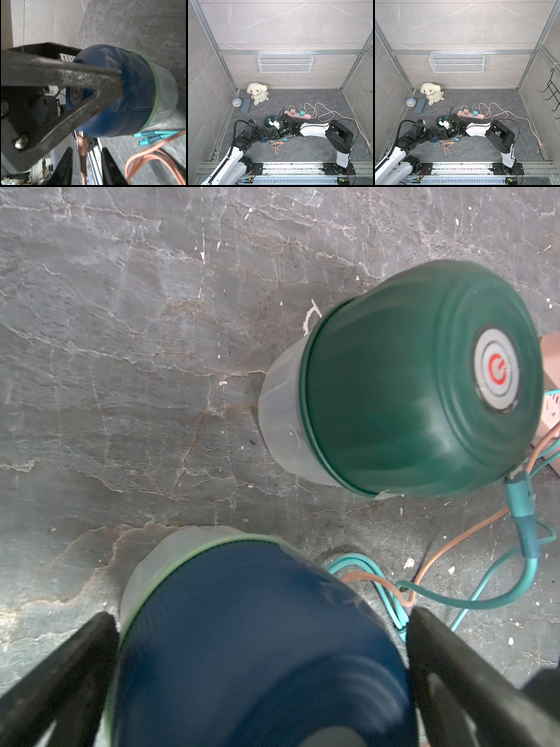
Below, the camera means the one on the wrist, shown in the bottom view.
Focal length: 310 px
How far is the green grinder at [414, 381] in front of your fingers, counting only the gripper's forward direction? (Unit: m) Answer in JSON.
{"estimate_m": 0.036}
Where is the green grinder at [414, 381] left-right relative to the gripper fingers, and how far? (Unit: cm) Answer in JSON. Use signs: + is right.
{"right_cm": 4.9}
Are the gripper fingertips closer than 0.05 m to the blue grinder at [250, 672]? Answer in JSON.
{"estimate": true}
